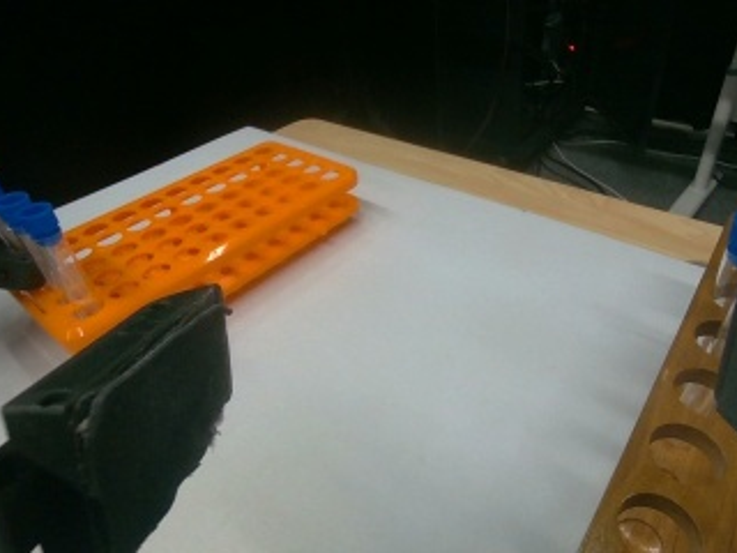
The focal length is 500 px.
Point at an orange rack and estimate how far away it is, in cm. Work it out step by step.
Location: (208, 231)
Edges: (33, 315), (352, 171)
Apparent size = √((352 − 33)² + (315 − 171)²) = 350 px
Real size ≈ 24.1 cm
Depth = focal length × real size ÷ apparent size = 500 × 24.1 ÷ 350 = 34.4 cm
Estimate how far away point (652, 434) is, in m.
0.168
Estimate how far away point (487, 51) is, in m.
1.452
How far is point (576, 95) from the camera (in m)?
1.984
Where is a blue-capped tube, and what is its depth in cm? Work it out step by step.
Location: (49, 250)
Edges: (29, 205), (82, 315)
Apparent size = √((82 − 29)² + (315 − 205)²) = 122 px
Real size ≈ 7.1 cm
Depth = focal length × real size ÷ apparent size = 500 × 7.1 ÷ 122 = 29.1 cm
